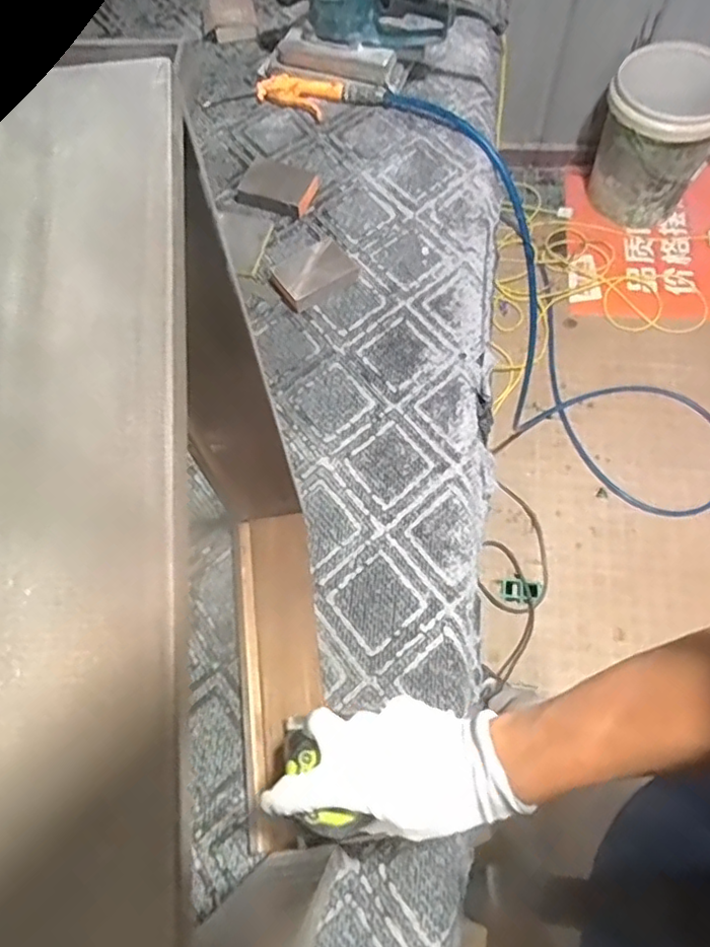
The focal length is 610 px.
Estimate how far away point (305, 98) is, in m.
0.97
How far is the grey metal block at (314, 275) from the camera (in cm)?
82.9
